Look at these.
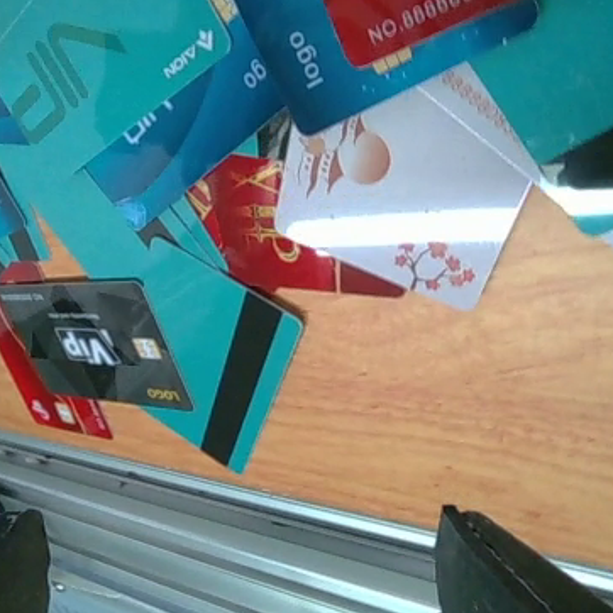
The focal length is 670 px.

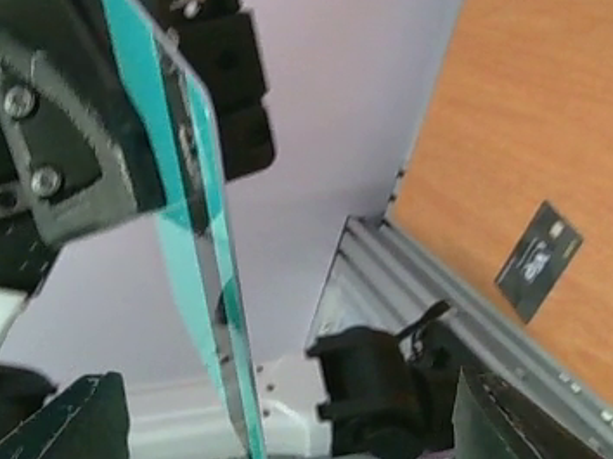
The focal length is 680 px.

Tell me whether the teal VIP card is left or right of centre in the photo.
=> left
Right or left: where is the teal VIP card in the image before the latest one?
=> left
